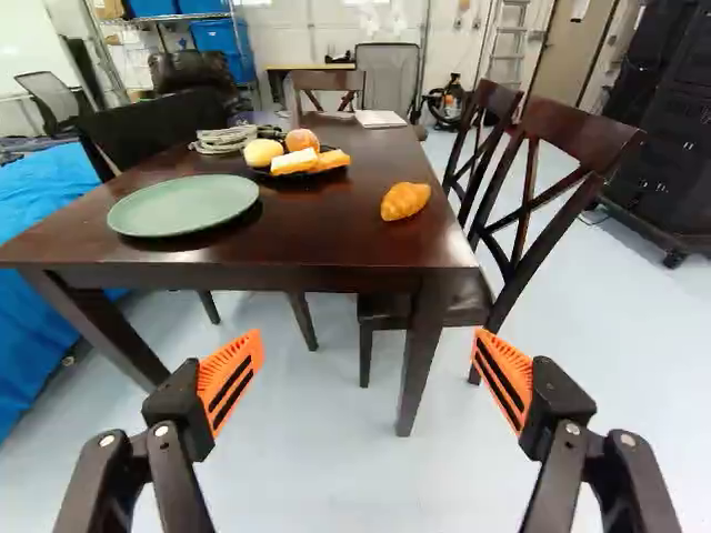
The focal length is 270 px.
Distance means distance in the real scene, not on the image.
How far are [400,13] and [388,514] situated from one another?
14.367ft

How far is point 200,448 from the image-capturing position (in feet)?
0.374

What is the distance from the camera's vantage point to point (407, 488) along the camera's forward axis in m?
0.772

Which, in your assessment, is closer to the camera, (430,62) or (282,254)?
(282,254)

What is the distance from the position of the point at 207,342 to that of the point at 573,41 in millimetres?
6174

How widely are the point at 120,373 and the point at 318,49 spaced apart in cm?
406.8

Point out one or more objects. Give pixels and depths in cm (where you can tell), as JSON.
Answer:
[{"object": "dark table", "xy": [334, 239], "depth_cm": 42.9}, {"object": "croissant", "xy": [406, 200], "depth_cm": 46.8}, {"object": "round green plate", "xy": [183, 207], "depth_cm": 49.7}, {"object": "coiled cable", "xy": [223, 140]}]

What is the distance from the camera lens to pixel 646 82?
1.783 m

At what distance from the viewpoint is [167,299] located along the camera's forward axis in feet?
4.409

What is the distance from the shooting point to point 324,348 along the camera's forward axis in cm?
114.0

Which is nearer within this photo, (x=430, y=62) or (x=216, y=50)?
(x=216, y=50)

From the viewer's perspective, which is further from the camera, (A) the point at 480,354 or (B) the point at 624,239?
(B) the point at 624,239

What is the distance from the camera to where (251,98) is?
333.0 cm

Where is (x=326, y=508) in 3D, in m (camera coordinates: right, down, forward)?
(-0.112, 0.648, 0.737)

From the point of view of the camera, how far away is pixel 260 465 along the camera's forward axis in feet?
2.672

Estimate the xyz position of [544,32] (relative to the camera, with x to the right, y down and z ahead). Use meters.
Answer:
(2.684, -3.704, 3.749)

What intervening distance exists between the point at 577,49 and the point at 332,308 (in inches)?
225.96

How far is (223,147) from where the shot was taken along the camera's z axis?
0.751m
